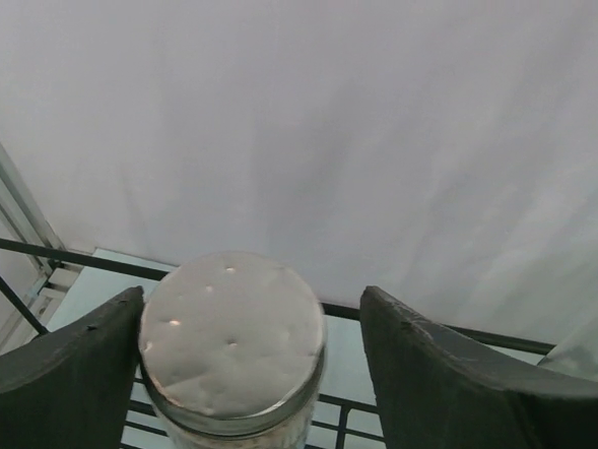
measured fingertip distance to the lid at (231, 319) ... 1.4 centimetres
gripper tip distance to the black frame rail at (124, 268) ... 8.6 centimetres
